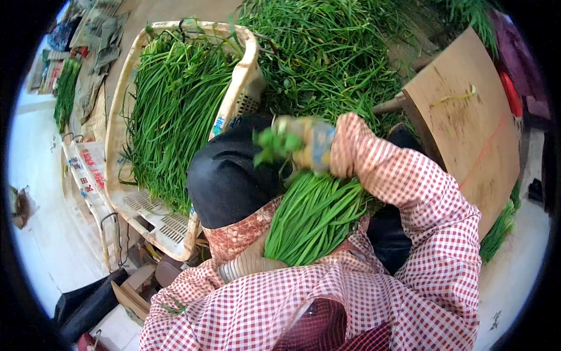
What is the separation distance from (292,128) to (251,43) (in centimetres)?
23.3

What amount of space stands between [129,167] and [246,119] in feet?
1.826

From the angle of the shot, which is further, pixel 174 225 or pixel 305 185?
pixel 174 225

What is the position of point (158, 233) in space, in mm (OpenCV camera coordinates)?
(-437, 219, 491)

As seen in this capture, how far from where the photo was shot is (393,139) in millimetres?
639

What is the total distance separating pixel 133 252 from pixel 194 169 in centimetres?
126.5

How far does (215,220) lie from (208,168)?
0.086 meters

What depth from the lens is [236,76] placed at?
0.325 m

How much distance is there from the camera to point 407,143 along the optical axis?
0.599 meters

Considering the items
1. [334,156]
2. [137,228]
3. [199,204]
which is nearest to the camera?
[334,156]

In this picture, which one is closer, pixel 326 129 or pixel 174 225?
pixel 326 129

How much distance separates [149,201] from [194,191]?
56.6cm

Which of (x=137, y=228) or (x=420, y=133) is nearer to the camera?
(x=420, y=133)

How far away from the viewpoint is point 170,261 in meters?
0.575

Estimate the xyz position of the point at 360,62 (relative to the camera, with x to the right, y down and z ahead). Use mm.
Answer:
(288, -398, 524)

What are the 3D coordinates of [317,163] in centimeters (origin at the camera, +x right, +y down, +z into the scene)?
(4.8, -1.1, 24.1)

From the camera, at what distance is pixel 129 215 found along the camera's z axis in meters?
0.471

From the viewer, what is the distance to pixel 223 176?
264 millimetres

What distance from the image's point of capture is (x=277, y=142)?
25.1 centimetres

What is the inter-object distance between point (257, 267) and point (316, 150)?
205mm

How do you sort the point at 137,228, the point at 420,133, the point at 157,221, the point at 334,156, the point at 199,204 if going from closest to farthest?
the point at 334,156
the point at 199,204
the point at 420,133
the point at 137,228
the point at 157,221

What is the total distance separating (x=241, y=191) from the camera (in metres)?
0.286

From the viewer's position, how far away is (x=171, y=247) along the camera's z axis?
1.582ft
